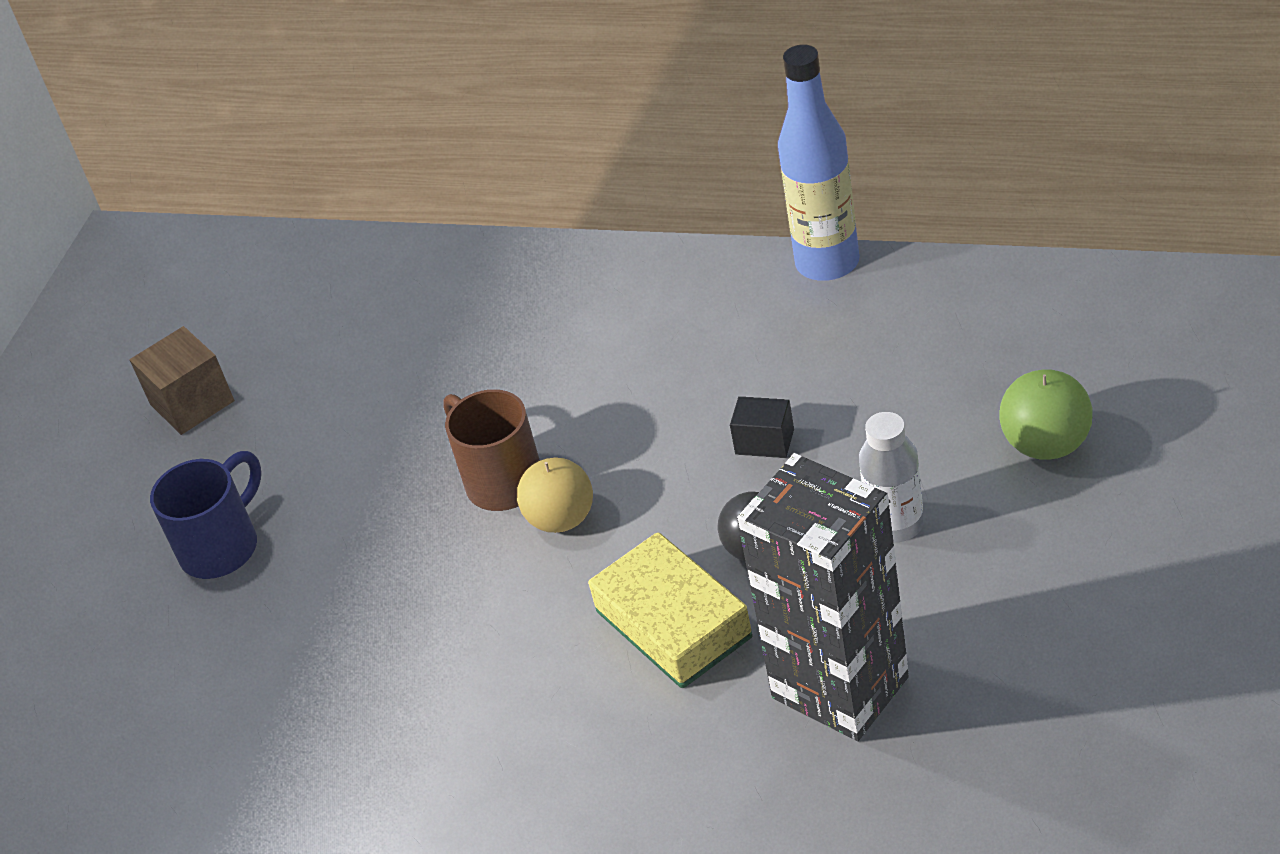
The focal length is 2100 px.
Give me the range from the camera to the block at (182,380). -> 6 feet
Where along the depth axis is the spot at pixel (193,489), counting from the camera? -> 6 feet
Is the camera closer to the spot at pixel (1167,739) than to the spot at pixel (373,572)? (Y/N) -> Y
